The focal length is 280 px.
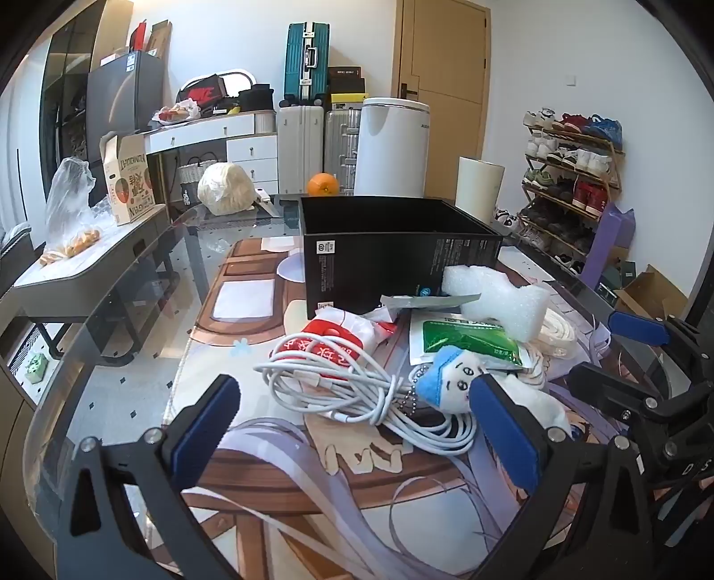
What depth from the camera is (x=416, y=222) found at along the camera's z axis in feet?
1.066

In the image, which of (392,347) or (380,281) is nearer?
(392,347)

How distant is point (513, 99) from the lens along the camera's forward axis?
1.559m

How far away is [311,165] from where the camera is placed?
1.637m

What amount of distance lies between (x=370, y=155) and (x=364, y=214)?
0.778 ft

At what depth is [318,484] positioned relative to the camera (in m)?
0.115

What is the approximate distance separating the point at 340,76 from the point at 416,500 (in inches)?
82.28

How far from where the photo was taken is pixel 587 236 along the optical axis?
1130mm

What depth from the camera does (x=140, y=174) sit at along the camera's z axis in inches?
28.94

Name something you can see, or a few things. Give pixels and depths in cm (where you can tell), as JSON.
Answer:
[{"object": "black box", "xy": [393, 253], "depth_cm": 20.8}, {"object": "tangled white cable", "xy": [357, 392]}, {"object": "orange", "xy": [322, 184], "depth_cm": 49.6}]

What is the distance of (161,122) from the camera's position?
1230 millimetres

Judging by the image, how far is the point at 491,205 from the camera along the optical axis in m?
0.428

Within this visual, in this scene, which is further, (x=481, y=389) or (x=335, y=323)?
(x=335, y=323)

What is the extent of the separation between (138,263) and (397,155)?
46.8cm

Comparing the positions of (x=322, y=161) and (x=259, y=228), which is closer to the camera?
(x=259, y=228)

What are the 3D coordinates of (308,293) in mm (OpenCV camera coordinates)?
(-37, -3, 210)

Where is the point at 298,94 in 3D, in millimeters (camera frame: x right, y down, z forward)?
(-365, -1295, 1379)

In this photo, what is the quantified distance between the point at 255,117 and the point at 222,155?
398mm
